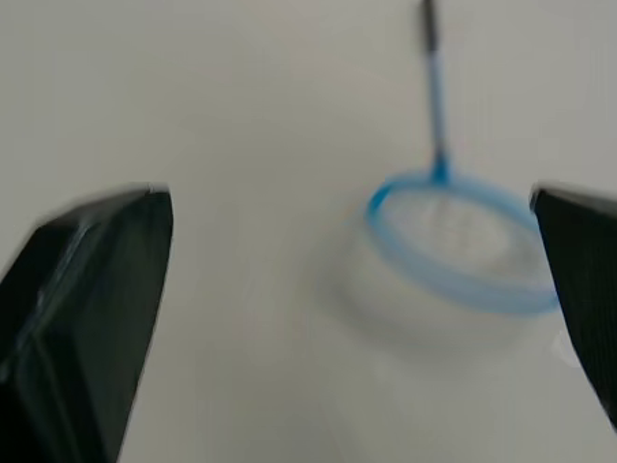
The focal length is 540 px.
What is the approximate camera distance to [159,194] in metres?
0.092

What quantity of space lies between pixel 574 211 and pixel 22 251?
0.260ft

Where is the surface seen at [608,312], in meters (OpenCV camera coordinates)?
(0.042, 0.011, 0.075)

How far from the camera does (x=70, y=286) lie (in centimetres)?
6.2

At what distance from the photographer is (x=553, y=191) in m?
0.093

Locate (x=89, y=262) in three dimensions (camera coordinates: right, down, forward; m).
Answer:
(-0.027, 0.004, 0.065)

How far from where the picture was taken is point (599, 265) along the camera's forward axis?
77 mm

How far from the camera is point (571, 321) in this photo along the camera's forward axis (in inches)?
3.42

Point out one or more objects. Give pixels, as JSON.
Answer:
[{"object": "net", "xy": [464, 258]}]

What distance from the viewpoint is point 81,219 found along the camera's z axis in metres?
0.071

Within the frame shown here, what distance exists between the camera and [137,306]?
82mm

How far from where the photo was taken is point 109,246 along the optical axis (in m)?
0.071

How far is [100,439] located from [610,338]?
7.0 cm
